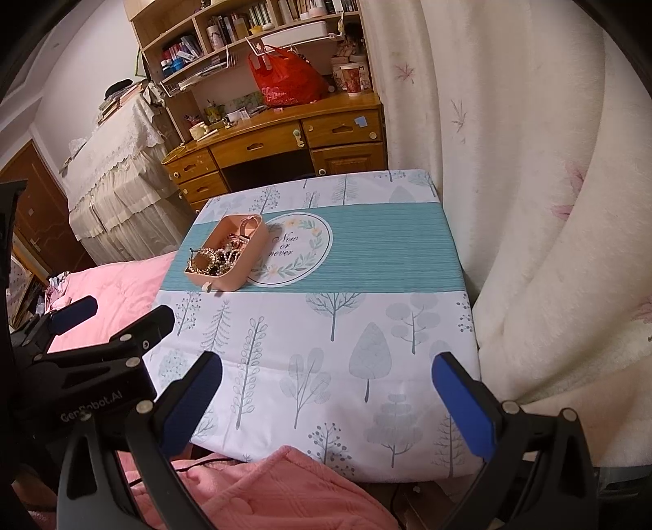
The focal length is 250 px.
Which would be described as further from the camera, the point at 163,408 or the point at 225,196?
the point at 225,196

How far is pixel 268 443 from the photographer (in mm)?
289

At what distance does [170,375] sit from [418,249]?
1.707 ft

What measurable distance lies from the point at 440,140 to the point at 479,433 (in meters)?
0.562

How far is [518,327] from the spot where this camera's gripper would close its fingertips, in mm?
205

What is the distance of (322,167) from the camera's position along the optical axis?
1.103 meters

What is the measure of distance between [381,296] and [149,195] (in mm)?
1474

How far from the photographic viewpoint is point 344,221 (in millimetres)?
512

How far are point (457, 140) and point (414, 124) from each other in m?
0.400

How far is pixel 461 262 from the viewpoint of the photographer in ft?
1.300

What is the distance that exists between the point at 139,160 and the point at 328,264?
142.9 centimetres

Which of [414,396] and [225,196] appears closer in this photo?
[414,396]

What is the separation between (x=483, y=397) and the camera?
0.072 meters

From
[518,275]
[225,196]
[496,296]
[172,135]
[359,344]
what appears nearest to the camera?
[518,275]

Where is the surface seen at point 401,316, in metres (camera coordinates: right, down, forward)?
(0.111, 0.053, 0.363)

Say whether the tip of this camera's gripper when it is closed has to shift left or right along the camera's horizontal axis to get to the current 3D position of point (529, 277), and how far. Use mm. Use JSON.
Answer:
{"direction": "right", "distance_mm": 192}

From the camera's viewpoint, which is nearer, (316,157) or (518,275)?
(518,275)

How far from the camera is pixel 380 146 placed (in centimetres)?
97.7

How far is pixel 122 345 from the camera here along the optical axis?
0.286 feet

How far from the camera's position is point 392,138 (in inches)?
26.09

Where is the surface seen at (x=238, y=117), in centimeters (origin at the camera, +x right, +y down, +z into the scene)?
(-49.0, -89.9, 109.5)

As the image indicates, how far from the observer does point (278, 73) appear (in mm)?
822

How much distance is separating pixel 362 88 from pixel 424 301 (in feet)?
3.664

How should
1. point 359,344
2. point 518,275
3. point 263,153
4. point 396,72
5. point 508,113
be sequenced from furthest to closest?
point 263,153 → point 396,72 → point 359,344 → point 518,275 → point 508,113

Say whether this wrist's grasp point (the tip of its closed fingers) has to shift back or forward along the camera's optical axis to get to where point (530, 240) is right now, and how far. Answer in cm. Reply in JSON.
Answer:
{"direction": "forward", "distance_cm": 4.6}

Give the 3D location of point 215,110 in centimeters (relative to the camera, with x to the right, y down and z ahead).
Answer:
(-73.3, -111.6, 123.3)

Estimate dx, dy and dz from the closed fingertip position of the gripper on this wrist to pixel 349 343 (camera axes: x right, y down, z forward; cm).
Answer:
(3.1, 5.5, 22.7)
